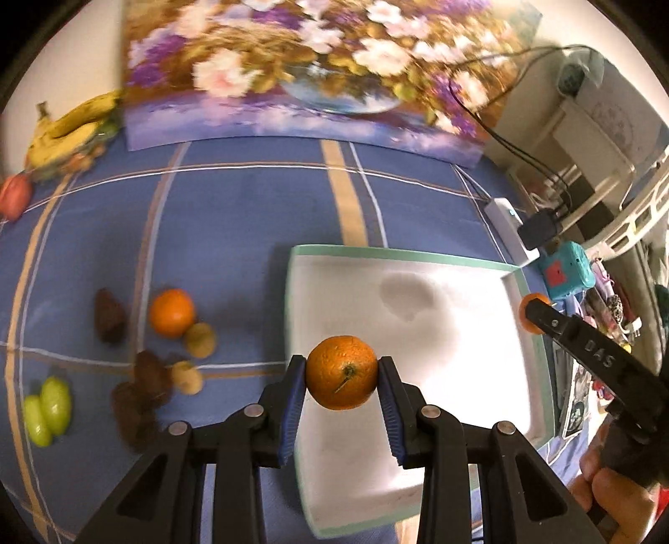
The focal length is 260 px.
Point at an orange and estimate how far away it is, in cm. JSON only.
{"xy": [342, 372], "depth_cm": 10.0}
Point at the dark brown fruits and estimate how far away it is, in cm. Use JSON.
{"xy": [138, 397], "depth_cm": 13.4}
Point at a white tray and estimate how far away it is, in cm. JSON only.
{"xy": [518, 377], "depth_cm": 24.6}
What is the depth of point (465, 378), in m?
0.23
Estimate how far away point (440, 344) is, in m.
0.24
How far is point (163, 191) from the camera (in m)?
0.23
